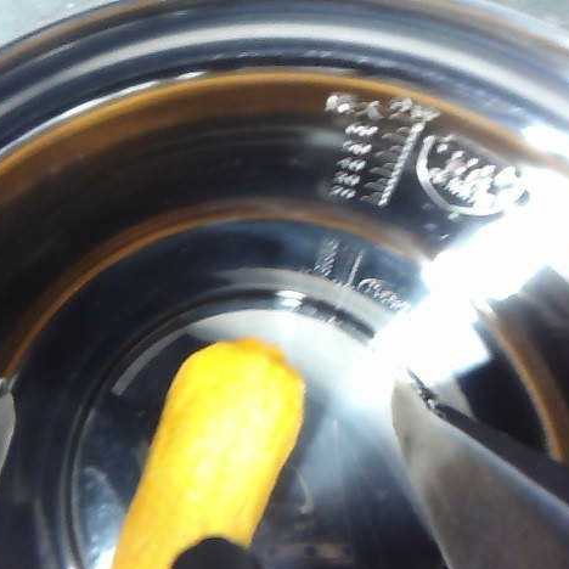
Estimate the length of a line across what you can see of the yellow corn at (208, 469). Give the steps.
Actual size: about 3.7 cm
Edges: (151, 450), (271, 491)
Size in pixels = sqrt((271 - 151)^2 + (491 - 450)^2) = 127 px
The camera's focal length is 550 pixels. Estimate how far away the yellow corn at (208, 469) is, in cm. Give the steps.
Depth = focal length * actual size / size in pixels = 550 * 3.7 / 127 = 16.0 cm
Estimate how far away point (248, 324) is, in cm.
21.2
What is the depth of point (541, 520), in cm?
7.8
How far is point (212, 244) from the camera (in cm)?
19.8
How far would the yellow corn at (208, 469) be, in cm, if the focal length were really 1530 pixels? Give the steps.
Depth = focal length * actual size / size in pixels = 1530 * 3.7 / 127 = 44.6 cm
